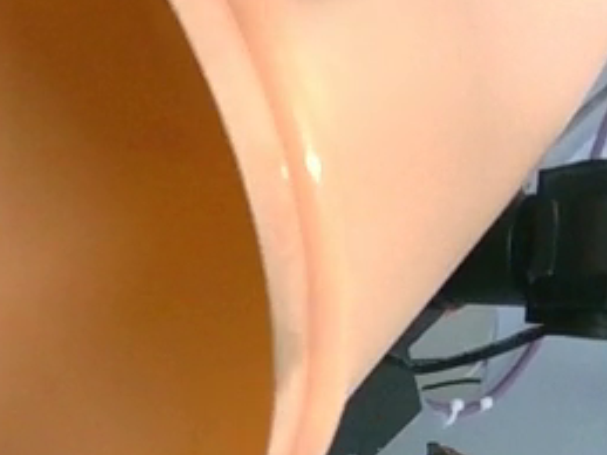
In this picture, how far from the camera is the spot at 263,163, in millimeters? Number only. 153
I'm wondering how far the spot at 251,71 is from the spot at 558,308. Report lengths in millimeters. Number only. 406
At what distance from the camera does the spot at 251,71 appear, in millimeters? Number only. 151
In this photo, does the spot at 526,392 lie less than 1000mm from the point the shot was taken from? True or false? true
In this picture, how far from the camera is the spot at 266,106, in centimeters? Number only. 15.3
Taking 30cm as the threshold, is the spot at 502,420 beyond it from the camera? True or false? true
